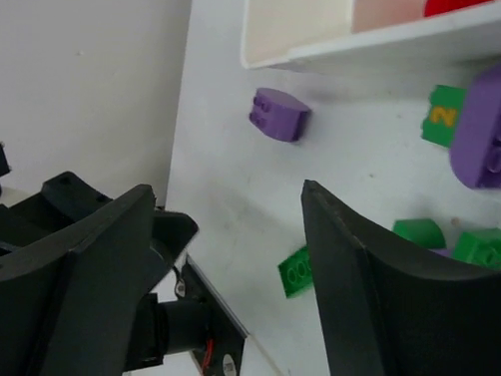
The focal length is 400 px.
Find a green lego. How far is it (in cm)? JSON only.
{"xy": [437, 127], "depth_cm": 21.2}
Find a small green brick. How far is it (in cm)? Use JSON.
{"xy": [486, 248], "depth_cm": 19.3}
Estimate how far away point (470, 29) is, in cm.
14.1
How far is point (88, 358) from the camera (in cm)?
8.2
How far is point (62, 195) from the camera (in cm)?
25.1
